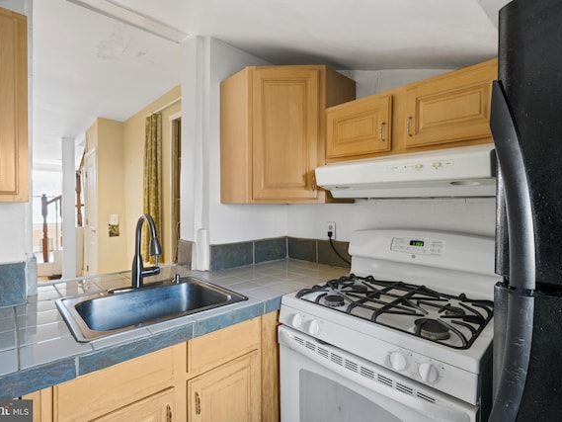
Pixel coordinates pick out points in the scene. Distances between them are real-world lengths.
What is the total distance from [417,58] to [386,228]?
2.92 feet

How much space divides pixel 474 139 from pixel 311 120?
2.65 ft

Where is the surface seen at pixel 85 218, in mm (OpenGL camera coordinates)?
(-3202, -129, -5128)

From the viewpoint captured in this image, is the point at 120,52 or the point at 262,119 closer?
the point at 262,119

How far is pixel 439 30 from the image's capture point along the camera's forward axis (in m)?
1.28

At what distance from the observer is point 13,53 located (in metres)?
1.12

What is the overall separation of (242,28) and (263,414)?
1884 millimetres

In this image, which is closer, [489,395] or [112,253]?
[489,395]

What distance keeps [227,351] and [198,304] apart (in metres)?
0.46

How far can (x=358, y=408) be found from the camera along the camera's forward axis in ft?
3.77

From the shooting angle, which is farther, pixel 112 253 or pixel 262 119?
pixel 112 253

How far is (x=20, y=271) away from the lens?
1.30 meters

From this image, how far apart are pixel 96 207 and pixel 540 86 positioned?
4.49 meters

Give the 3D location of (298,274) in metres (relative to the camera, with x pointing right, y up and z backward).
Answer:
(0.10, -0.37, -1.83)

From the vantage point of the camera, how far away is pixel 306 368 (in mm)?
1310

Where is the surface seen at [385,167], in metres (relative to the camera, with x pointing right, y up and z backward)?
(0.45, 0.19, -1.34)

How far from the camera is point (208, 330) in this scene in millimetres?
1170

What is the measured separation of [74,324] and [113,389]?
28cm

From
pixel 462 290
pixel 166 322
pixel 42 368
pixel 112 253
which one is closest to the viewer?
pixel 42 368

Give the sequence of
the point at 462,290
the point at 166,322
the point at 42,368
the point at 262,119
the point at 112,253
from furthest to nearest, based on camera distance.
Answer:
the point at 112,253 > the point at 262,119 > the point at 462,290 > the point at 166,322 > the point at 42,368

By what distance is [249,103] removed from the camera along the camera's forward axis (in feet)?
5.67

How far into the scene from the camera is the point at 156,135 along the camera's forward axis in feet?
10.5

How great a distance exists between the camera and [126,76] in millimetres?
2553
